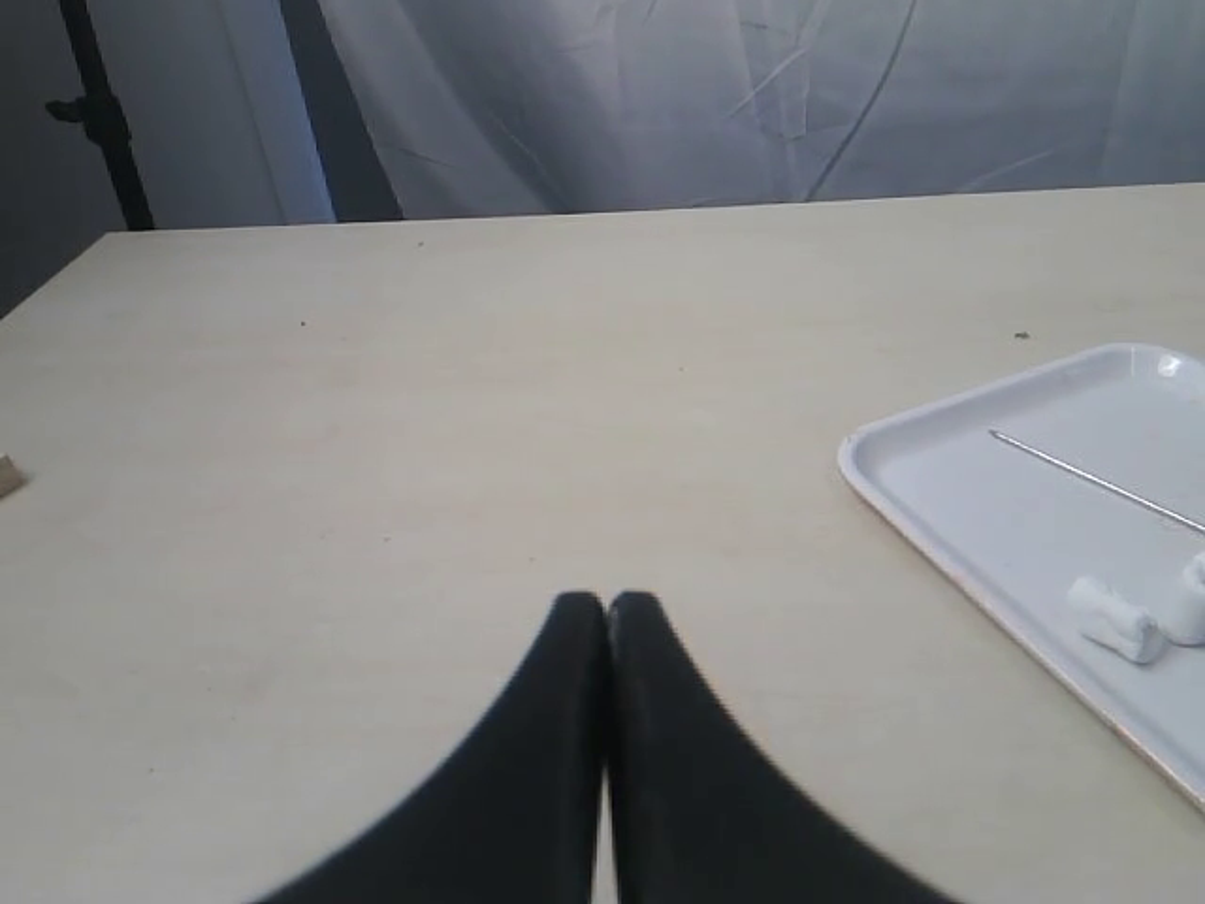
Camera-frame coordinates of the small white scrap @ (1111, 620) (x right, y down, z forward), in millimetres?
(176, 73, 323)
